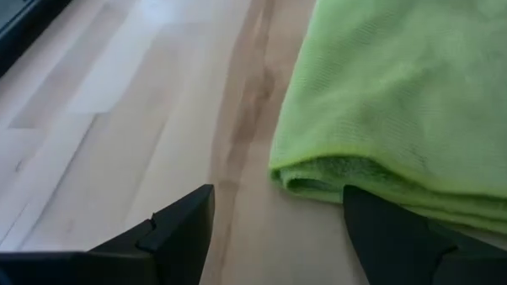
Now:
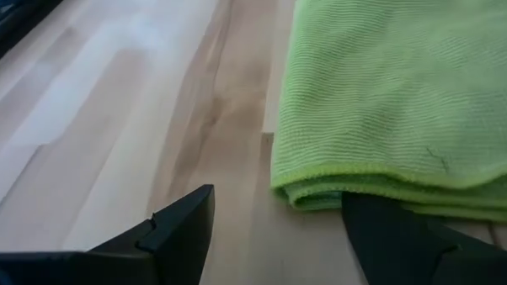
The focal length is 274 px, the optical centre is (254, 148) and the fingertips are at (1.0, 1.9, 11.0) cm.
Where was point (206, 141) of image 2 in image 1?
[261, 114]
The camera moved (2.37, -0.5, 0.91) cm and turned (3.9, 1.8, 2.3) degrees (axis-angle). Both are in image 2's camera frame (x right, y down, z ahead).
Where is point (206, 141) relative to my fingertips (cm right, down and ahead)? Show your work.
In image 1: (261, 114)
Lens distortion: small
Without the rotation = (261, 114) rotated by (-3.9, -1.8, -2.3) degrees = (251, 133)
Disparity in x = 251 - 206 = 45 px
Pixels from centre = 251 - 254 = -3 px
Depth = (focal length * move right - pixels from centre * move ahead) / disparity = (274 * 2.37 - (-3) * 0.91) / 45 = (649.38 - (-2.73)) / 45 = 652.11 / 45 = 14.5 cm
Right of the camera = (x - centre x) * depth / focal length = (206 - 254) * 14.5 / 274 = -2.5 cm
Down from the camera = (y - centre y) * depth / focal length = (141 - 148) * 14.5 / 274 = -0.4 cm
Offset = (right, down, depth) - fingertips = (-2.5, -0.4, 14.5) - (1.0, 1.9, 11.0) = (-3.5, -2.3, 3.5) cm
Would closing now pinch that exact spot? no
